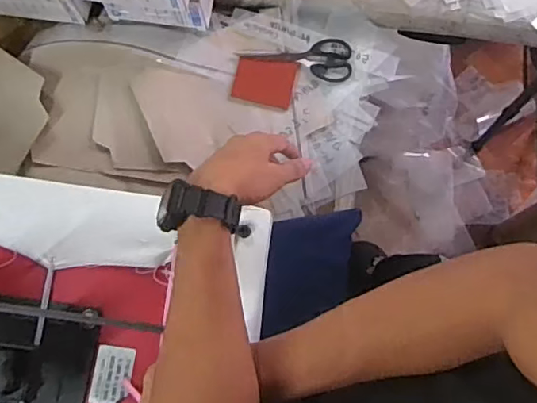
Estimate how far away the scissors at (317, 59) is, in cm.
83.8
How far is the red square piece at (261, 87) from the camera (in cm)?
82.5
